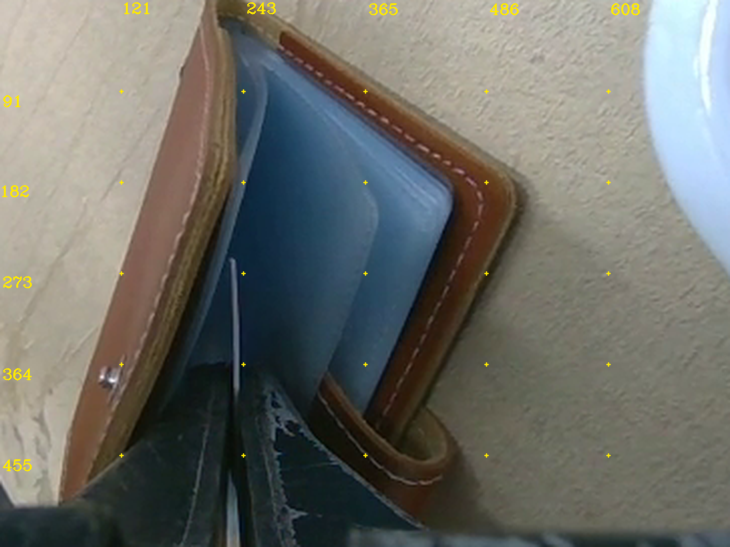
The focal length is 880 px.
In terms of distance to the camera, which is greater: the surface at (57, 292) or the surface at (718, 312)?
the surface at (57, 292)
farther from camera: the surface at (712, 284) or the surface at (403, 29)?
the surface at (403, 29)
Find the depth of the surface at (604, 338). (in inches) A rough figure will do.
5 inches
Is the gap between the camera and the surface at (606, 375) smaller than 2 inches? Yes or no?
no
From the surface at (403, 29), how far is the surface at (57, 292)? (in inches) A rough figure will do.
5 inches
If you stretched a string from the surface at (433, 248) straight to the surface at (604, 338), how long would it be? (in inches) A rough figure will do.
1 inch
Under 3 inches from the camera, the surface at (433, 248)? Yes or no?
no
